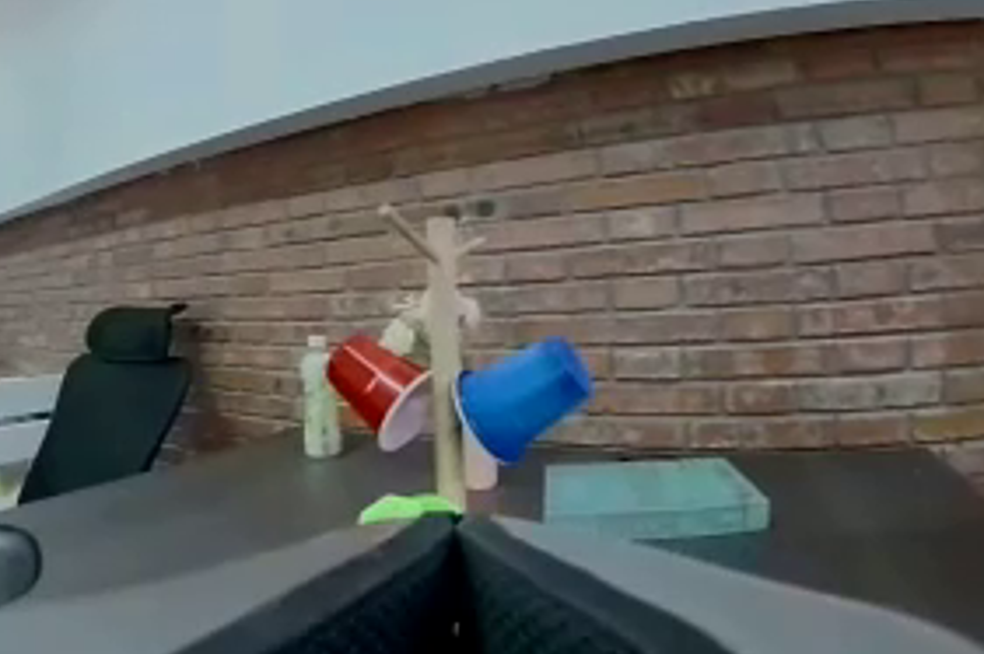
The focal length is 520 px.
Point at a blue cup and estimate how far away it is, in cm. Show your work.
Position in the image: (513, 400)
Endpoints: (470, 429), (578, 365)
Size in the image = sqrt((578 - 470)^2 + (429 - 365)^2) = 126 px
Physical size ≈ 8.4 cm
Depth = focal length * physical size / size in the image = 520 * 8.4 / 126 = 34.7 cm
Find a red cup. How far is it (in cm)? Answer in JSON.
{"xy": [383, 386], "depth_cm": 37.9}
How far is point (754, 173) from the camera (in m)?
0.786
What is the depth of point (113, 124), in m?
1.387
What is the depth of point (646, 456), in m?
0.813
